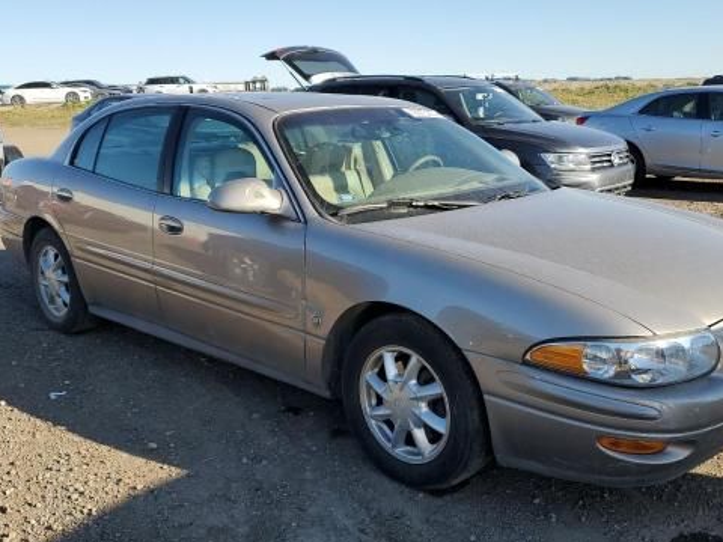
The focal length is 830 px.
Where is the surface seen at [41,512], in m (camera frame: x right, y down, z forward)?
(-1.28, 0.97, 3.37)

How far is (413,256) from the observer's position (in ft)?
10.8

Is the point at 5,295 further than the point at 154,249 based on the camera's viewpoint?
Yes

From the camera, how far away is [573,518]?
315cm

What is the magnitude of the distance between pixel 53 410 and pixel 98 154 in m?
1.62

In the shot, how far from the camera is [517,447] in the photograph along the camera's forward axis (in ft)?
9.89

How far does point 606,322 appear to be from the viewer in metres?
2.80

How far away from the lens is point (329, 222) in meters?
3.66

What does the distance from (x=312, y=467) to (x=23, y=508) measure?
3.87 ft

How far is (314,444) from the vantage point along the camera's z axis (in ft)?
12.6

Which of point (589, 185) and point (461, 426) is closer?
point (461, 426)

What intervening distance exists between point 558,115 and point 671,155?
13.5 ft

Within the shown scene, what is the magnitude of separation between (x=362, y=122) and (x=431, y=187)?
0.57 m

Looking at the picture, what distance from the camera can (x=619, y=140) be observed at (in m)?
9.80

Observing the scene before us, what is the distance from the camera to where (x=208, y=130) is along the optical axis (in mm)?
4413

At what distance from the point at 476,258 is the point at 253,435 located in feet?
4.84

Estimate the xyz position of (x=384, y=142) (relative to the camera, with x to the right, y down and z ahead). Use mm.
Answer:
(122, -669, 4328)

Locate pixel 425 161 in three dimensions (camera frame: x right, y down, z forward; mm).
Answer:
(338, -574, 4372)

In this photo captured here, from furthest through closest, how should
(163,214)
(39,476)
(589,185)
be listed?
(589,185) > (163,214) > (39,476)

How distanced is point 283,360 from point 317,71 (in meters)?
10.3

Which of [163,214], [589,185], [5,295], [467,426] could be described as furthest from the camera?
[589,185]

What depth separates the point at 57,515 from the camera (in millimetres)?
3337

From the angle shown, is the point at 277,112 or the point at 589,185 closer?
the point at 277,112
